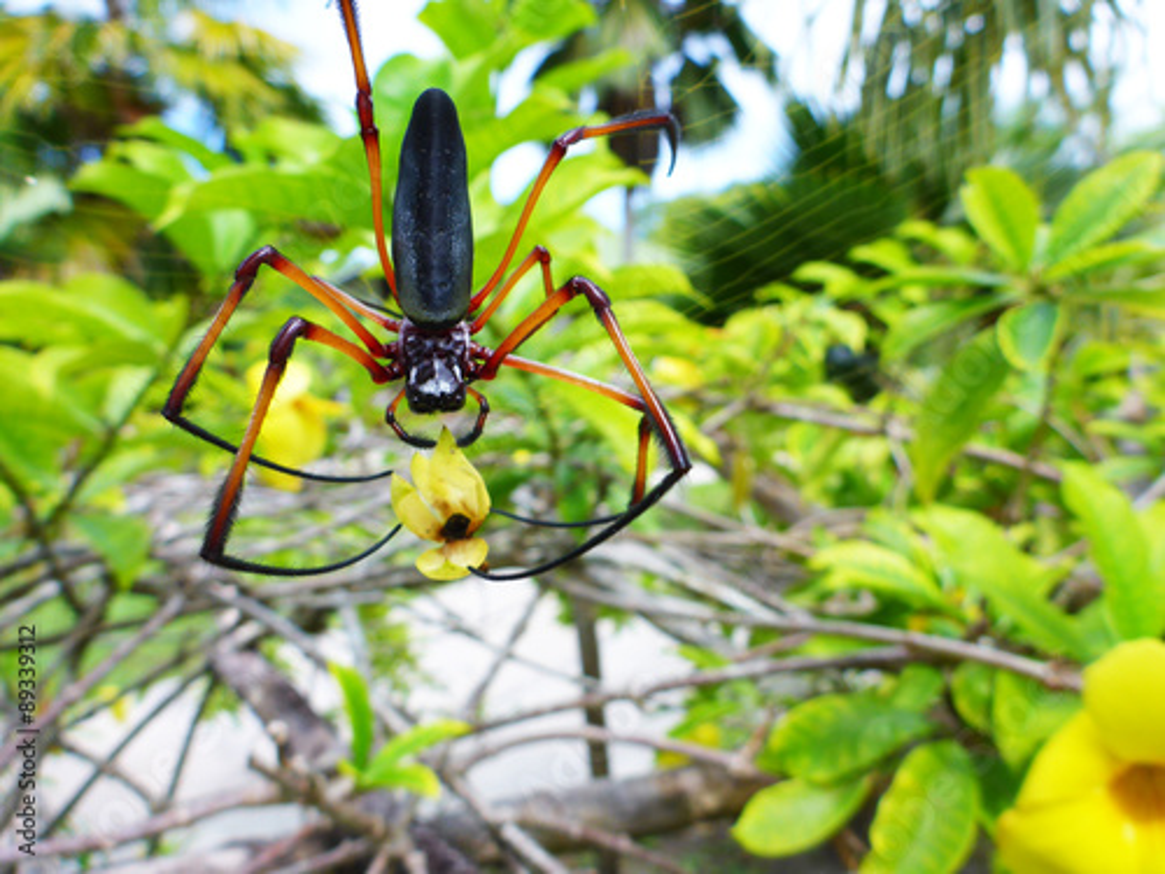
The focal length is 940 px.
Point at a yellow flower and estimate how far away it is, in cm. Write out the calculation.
Pixel: (443, 509)
Endpoints: (441, 430), (455, 579)
Apparent size = sqrt((455 - 441)^2 + (579 - 430)^2) = 150 px
Actual size: about 2.3 cm
Distance from the camera = focal length * actual size / apparent size = 940 * 2.3 / 150 = 14.4 cm
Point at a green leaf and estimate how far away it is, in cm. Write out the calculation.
Pixel: (1003, 579)
Endpoints: (928, 509), (1089, 658)
Apparent size = sqrt((1089 - 928)^2 + (658 - 509)^2) = 219 px
Actual size: about 8.1 cm
Distance from the camera = focal length * actual size / apparent size = 940 * 8.1 / 219 = 34.8 cm
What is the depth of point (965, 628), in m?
0.42
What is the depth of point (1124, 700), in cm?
22.0
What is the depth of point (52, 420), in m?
0.37
